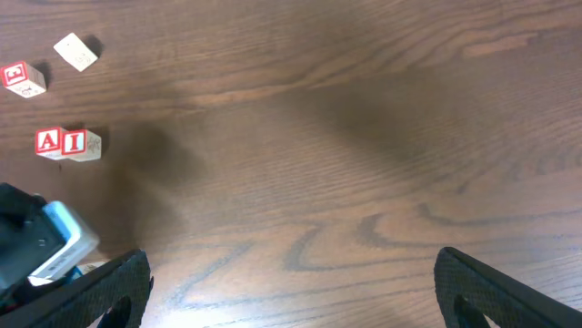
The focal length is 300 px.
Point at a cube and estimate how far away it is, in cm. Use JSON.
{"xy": [82, 141], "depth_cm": 35.1}
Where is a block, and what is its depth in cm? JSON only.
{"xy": [23, 78], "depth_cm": 37.2}
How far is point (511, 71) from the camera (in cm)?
40.7
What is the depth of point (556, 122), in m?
0.389
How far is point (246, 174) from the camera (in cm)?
37.3
